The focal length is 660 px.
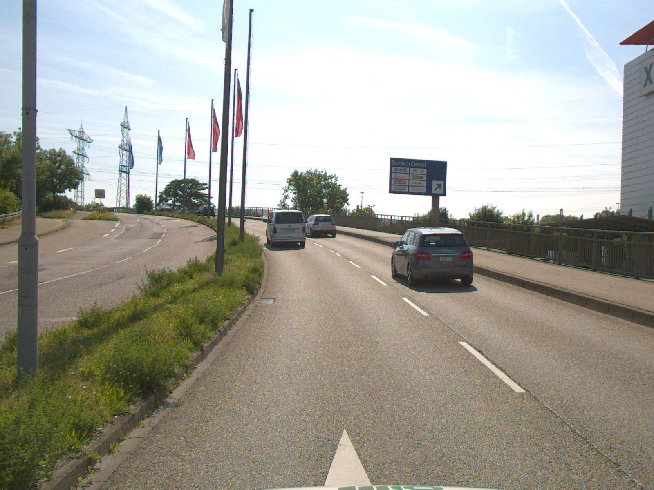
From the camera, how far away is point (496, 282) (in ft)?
61.2

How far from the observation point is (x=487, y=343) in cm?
939

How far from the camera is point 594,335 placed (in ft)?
32.4

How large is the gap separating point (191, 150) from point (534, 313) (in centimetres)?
6971

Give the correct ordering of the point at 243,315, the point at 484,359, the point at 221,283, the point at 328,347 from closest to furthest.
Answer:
the point at 484,359, the point at 328,347, the point at 243,315, the point at 221,283

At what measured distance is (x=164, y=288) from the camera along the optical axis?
13.1 metres

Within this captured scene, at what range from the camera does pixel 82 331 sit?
313 inches

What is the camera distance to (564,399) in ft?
20.5

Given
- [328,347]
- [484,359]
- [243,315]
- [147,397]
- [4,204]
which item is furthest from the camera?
[4,204]

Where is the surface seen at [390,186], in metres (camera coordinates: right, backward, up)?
(3.79, -38.84, 3.29)

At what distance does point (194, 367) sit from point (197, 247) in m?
26.4

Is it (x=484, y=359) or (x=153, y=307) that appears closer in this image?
(x=484, y=359)

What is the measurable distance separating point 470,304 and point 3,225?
39.7 metres

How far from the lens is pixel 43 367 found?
595 centimetres

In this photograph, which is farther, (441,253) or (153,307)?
(441,253)

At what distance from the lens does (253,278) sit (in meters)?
16.1

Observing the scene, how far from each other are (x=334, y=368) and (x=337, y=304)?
21.1 feet

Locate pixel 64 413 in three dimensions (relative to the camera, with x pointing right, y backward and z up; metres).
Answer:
(-1.53, -3.92, -0.93)

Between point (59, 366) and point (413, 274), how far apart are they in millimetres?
12730

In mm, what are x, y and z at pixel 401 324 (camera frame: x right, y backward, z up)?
(1272, -11239, -1300)

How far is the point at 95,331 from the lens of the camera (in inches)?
325

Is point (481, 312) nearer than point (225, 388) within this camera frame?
No

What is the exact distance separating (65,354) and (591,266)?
56.2ft
